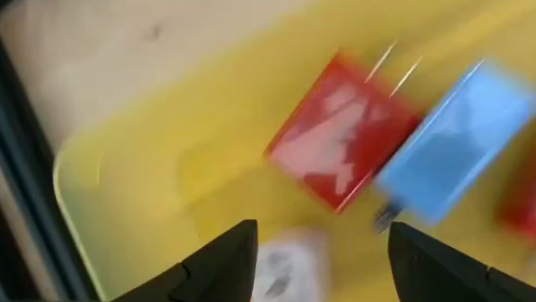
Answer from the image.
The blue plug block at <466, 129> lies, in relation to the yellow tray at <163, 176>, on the right side of it in the image.
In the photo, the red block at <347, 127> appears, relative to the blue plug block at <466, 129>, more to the left.
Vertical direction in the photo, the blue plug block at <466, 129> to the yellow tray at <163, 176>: down.
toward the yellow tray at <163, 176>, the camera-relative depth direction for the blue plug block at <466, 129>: farther
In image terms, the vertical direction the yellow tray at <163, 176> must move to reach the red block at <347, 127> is up.
